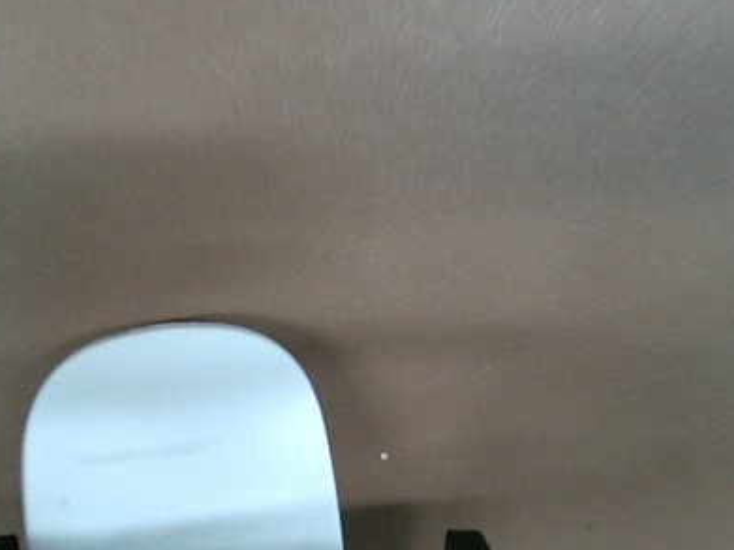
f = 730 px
farther object (the white oval mouse located at (188, 509) | the point at (710, 312))	The point at (710, 312)
camera-to-point at (269, 175) distance	137 millimeters
the point at (676, 361) vs the point at (30, 333) depth delta	27 millimeters
